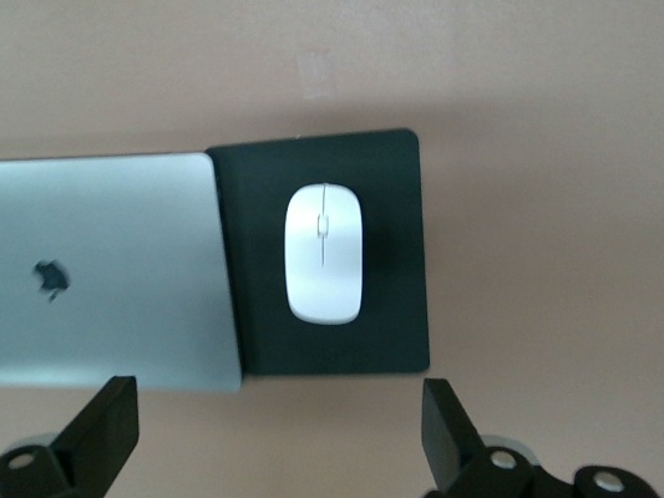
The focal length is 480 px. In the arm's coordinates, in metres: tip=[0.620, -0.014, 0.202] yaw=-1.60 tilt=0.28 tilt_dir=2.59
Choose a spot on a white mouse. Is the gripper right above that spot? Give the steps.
White mouse: pixel (323, 214)
Where the gripper would land: (335, 202)
Gap right in the picture ~ -0.009 m
Gap up in the picture ~ -0.009 m
Picture right, in the arm's axes = (cos(yaw), sin(yaw)) = (cos(-1.60), sin(-1.60)) = (-0.029, -1.000)
Picture up, in the arm's axes = (-sin(yaw), cos(yaw)) = (1.000, -0.029)
Move = gap right * picture right + gap up * picture up = -0.009 * (-0.029, -1.000) + (-0.009) * (1.000, -0.029) = (-0.009, 0.009) m
New position = tip + move = (0.620, -0.014) + (-0.009, 0.009) = (0.611, -0.005) m
Distance to move = sqrt((-0.009)**2 + 0.009**2) = 0.013 m
Lined up (within 0.02 m)? 0.013 < 0.02, so yes
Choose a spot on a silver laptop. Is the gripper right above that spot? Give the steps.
Silver laptop: pixel (71, 270)
Where the gripper would land: (335, 202)
Gap right in the picture ~ -0.218 m
Gap up in the picture ~ -0.062 m
Picture right, in the arm's axes = (cos(yaw), sin(yaw)) = (cos(-1.60), sin(-1.60)) = (-0.029, -1.000)
Picture up, in the arm's axes = (-sin(yaw), cos(yaw)) = (1.000, -0.029)
Move = gap right * picture right + gap up * picture up = -0.218 * (-0.029, -1.000) + (-0.062) * (1.000, -0.029) = (-0.056, 0.220) m
New position = tip + move = (0.620, -0.014) + (-0.056, 0.220) = (0.564, 0.206) m
Distance to move = sqrt((-0.056)**2 + 0.220**2) = 0.227 m
Lined up (within 0.02 m)? 0.227 >= 0.02, so no
